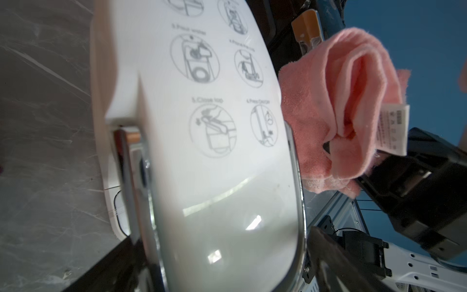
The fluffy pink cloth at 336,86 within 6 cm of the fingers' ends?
no
